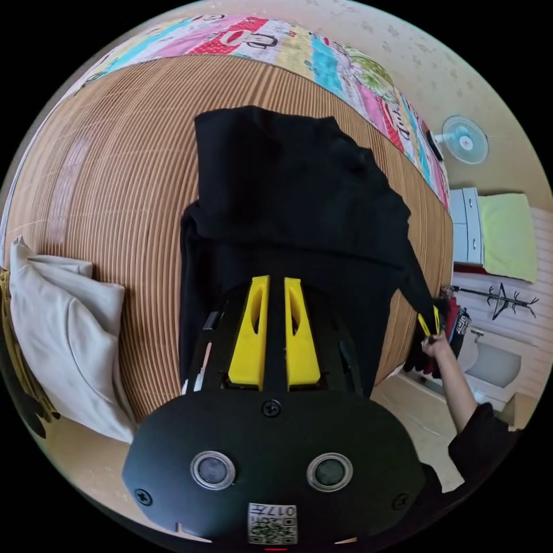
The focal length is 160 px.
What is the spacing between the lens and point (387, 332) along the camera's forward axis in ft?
1.337

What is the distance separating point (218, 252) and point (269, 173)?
132mm

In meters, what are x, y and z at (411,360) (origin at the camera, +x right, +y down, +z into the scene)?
(0.595, 0.354, 0.533)

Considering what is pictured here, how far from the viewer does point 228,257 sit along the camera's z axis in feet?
0.643

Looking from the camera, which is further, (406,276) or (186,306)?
(406,276)

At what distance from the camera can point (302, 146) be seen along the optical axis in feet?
0.693

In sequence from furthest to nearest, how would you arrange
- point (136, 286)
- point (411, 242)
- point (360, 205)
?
point (411, 242)
point (360, 205)
point (136, 286)

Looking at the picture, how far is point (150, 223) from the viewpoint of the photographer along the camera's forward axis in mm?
157

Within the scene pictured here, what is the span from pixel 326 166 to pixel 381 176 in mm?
171

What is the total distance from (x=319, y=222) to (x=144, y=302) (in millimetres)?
278

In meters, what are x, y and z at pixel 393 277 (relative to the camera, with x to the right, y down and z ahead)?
(0.286, -0.013, 0.350)

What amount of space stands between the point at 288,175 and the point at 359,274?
223 millimetres

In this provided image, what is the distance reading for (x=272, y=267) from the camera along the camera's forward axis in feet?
0.728

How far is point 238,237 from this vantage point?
0.623 feet

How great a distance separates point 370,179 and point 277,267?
291mm

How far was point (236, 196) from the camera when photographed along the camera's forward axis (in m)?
0.170

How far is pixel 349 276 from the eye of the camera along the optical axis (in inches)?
11.38

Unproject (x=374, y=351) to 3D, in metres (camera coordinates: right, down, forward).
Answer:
(0.251, 0.183, 0.366)

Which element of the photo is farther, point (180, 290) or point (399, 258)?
point (399, 258)

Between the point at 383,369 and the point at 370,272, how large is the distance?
0.385m

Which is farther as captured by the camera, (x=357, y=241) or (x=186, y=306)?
(x=357, y=241)

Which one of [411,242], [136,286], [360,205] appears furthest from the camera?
[411,242]

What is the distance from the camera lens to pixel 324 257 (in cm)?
25.7
